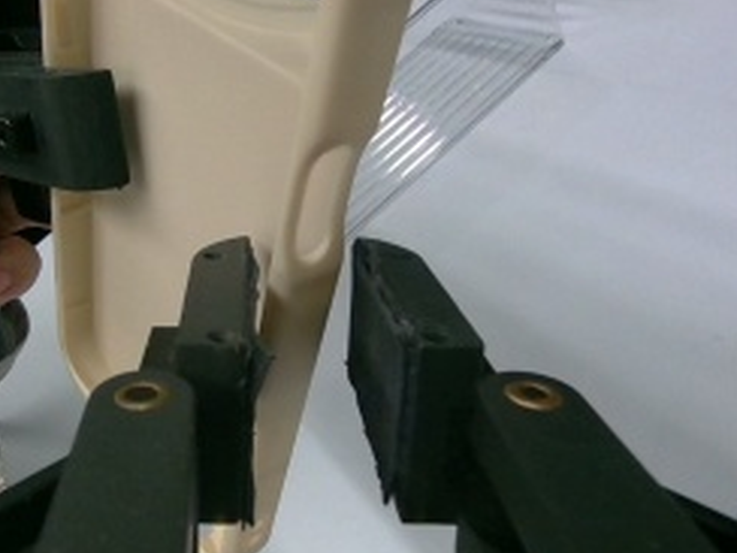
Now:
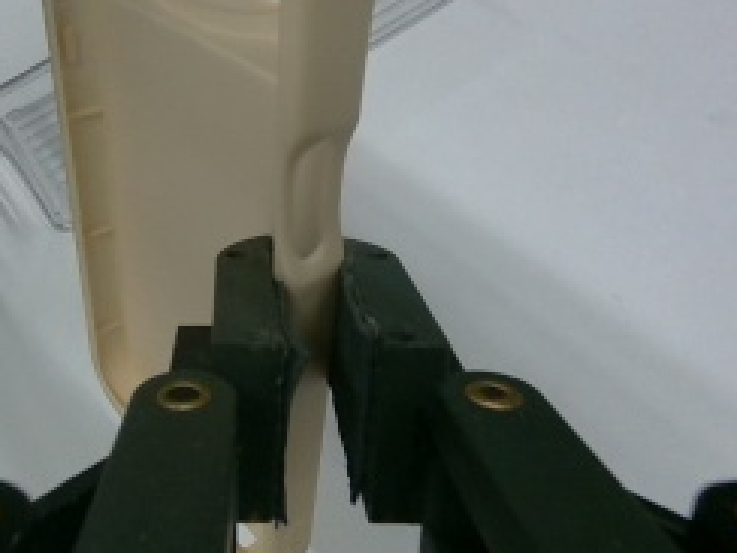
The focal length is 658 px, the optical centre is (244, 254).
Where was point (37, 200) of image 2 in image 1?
hidden
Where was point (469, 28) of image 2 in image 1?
[547, 98]
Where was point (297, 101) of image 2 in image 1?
moved
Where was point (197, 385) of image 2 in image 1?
on the gripper
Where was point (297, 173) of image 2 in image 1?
moved
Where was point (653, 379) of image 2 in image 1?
out of view
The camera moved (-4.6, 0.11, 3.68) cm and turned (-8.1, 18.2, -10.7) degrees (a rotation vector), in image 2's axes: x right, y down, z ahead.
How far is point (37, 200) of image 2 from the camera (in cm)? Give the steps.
In image 1: hidden, so can't triangulate
Depth ≈ 28.6 cm
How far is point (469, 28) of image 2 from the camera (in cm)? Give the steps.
In image 1: (547, 98)
Lens distortion: small
With the camera's turn undone = (547, 98) rotated by (8.1, -18.2, 10.7) degrees = (356, 53)
Shift in x = 356 - 469 = -113 px
Pixels from centre = 356 - 244 = 112 px
Depth = (focal length * move right - pixels from centre * move ahead) / shift = (658 * (-4.6) - 112 * 3.68) / (-113) = (-3026.8 - 412.16) / (-113) = -3438.96 / (-113) = 30.4 cm
